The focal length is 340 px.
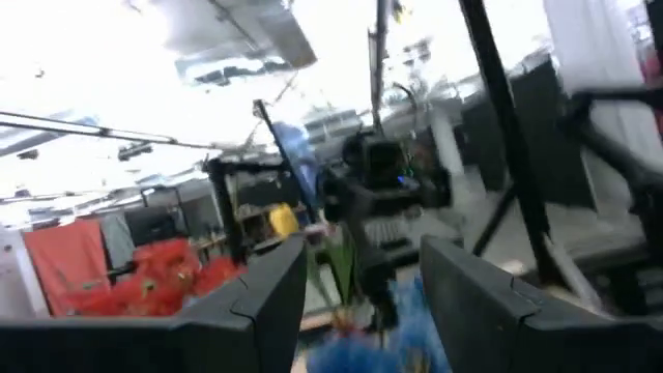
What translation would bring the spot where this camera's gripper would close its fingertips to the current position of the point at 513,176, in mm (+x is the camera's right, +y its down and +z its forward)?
(358, -46, 577)

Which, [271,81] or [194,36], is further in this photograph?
[271,81]

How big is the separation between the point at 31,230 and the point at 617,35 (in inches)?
291.75

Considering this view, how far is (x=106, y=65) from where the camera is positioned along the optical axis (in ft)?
10.786

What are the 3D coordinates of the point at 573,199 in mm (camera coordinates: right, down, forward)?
(2672, 110, 3715)

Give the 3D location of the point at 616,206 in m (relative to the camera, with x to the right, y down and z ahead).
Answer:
(2.996, 0.181, 3.518)

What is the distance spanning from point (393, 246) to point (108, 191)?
17.316 feet

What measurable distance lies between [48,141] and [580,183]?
258.82 inches

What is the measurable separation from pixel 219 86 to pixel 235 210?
10.796ft

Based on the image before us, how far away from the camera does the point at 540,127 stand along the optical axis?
389.8 centimetres

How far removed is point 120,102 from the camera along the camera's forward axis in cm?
370.3

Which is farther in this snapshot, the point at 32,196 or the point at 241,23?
the point at 32,196

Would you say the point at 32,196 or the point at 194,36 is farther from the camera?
the point at 32,196

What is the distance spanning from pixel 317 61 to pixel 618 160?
3.706m

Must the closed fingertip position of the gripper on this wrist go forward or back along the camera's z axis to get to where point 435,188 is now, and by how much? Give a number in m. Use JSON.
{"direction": "forward", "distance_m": 0.341}

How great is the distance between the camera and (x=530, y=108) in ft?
12.964

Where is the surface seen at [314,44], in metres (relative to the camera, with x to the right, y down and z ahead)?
(-0.227, -1.645, 3.779)

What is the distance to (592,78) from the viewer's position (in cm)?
346.1

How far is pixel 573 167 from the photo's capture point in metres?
3.613

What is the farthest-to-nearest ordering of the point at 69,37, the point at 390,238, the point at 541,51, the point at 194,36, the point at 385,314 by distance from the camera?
the point at 541,51 → the point at 194,36 → the point at 69,37 → the point at 390,238 → the point at 385,314

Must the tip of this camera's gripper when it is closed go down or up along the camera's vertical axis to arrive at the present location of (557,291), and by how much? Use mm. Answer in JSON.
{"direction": "down", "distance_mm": 187}

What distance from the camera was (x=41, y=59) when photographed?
2.950 m

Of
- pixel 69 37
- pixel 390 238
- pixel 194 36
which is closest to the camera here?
pixel 390 238

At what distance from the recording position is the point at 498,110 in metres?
0.682

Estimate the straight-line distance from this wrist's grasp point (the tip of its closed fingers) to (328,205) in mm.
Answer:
358

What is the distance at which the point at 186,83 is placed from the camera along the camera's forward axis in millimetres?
3865

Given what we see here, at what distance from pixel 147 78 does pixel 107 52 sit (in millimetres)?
461
